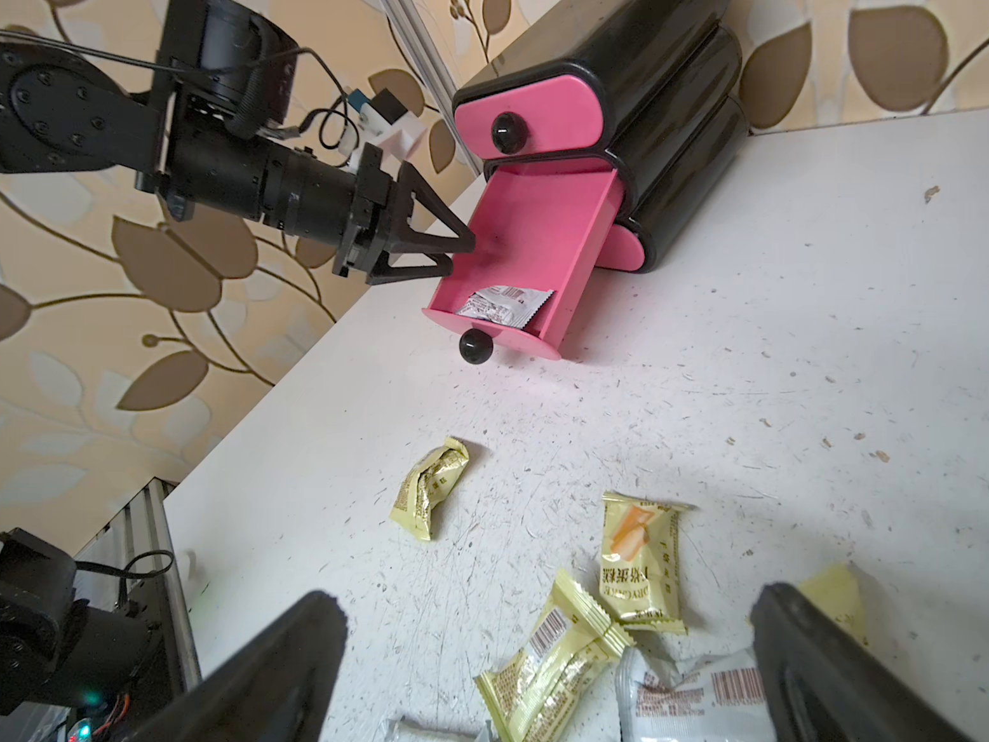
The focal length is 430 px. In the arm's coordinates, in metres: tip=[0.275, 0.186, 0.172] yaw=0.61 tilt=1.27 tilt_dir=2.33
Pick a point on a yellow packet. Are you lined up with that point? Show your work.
Yellow packet: pixel (641, 522)
Where the gripper would land if it went straight down: (679, 723)
Error right in the picture ~ -0.001 m
Error up in the picture ~ 0.087 m
Picture right, in the arm's axes = (cos(yaw), sin(yaw)) = (cos(0.61), sin(0.61)) = (0.820, 0.573)
Picture up, in the arm's axes = (-sin(yaw), cos(yaw)) = (-0.573, 0.820)
Move = error right * picture right + error up * picture up = -0.001 * (0.820, 0.573) + 0.087 * (-0.573, 0.820) = (-0.051, 0.071) m
Target = tip + move = (0.275, 0.186) + (-0.051, 0.071) = (0.224, 0.257) m
Distance to move = sqrt((-0.051)**2 + 0.071**2) = 0.087 m
Lined up (within 0.02 m)? 0.087 >= 0.02, so no
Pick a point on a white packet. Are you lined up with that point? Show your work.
White packet: pixel (506, 305)
Where the gripper would land if it went straight down: (679, 723)
Error right in the picture ~ -0.077 m
Error up in the picture ~ 0.266 m
Picture right, in the arm's axes = (cos(yaw), sin(yaw)) = (cos(0.61), sin(0.61)) = (0.820, 0.573)
Picture up, in the arm's axes = (-sin(yaw), cos(yaw)) = (-0.573, 0.820)
Move = error right * picture right + error up * picture up = -0.077 * (0.820, 0.573) + 0.266 * (-0.573, 0.820) = (-0.216, 0.174) m
Target = tip + move = (0.275, 0.186) + (-0.216, 0.174) = (0.059, 0.360) m
Distance to move = sqrt((-0.216)**2 + 0.174**2) = 0.277 m
Lined up (within 0.02 m)? 0.277 >= 0.02, so no
